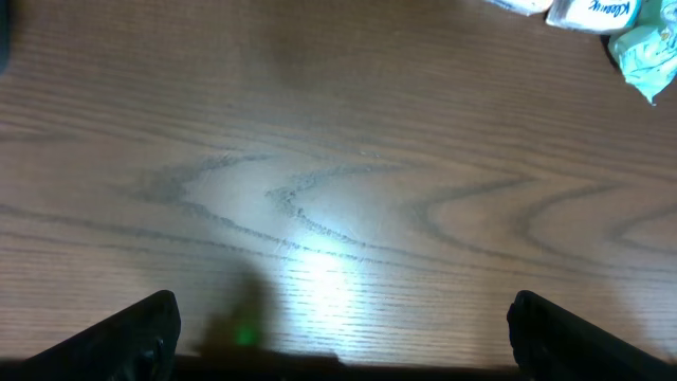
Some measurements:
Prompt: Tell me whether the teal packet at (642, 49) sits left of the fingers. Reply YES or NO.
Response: NO

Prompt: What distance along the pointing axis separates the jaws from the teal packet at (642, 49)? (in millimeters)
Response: About 190 mm

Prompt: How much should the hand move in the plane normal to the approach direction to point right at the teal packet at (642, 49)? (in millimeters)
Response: Right 213 mm, up 56 mm

